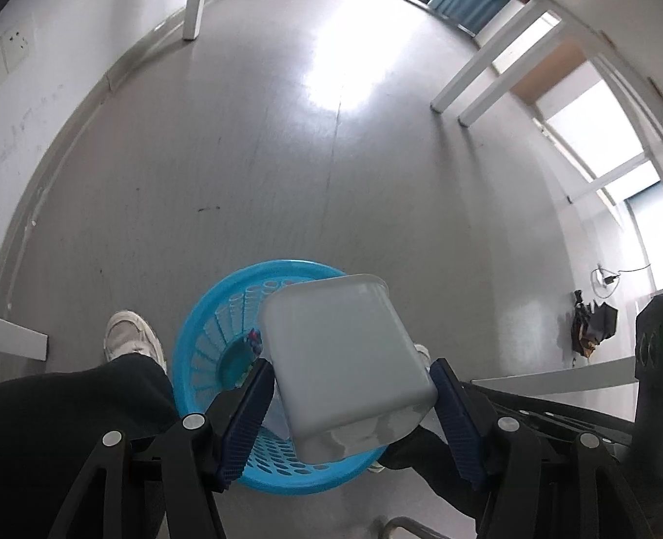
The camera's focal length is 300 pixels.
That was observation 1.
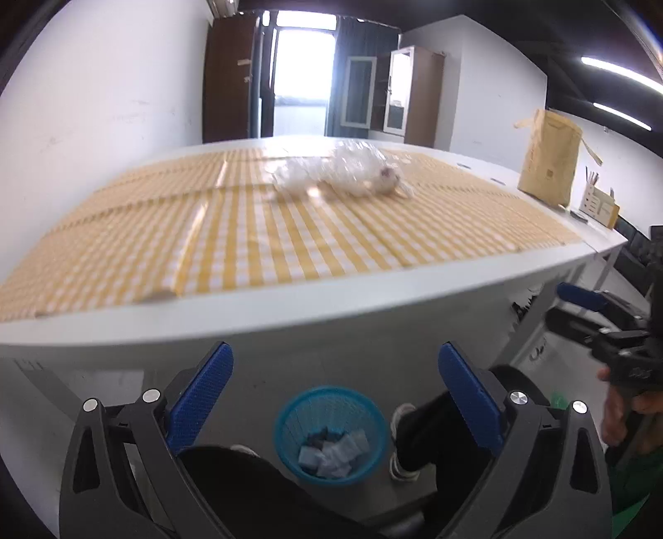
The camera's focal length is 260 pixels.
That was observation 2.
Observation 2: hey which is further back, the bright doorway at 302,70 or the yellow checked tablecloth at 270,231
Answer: the bright doorway
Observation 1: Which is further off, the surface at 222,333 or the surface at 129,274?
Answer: the surface at 129,274
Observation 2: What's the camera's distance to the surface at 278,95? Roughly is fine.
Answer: 114 inches
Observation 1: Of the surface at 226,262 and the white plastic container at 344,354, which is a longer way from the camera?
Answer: the surface at 226,262
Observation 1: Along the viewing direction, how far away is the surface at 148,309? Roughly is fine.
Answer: 19 inches
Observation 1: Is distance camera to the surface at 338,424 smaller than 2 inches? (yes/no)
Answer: no
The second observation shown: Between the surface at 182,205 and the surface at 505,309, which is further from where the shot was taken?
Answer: the surface at 505,309
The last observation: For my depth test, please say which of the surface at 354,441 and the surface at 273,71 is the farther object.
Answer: the surface at 273,71
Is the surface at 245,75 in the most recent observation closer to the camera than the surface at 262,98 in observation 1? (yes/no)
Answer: no
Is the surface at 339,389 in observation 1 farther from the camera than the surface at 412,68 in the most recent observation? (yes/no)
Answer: no
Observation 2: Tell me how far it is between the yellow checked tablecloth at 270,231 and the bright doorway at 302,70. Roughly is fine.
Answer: 150 inches
